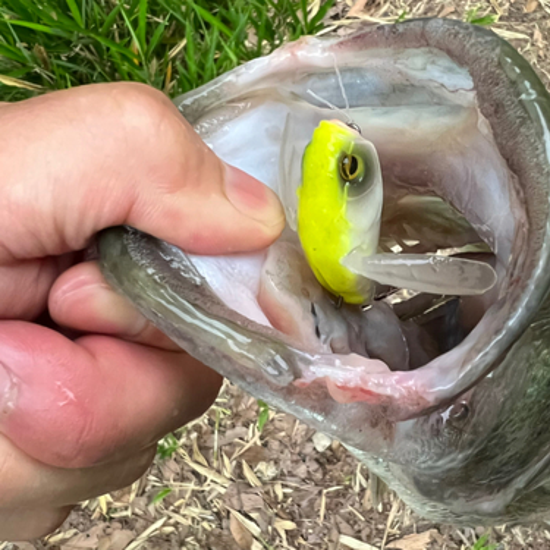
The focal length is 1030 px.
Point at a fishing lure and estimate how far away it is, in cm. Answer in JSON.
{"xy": [358, 226], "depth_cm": 23.7}
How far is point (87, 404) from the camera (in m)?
0.249
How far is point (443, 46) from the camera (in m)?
0.216
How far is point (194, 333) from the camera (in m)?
0.209
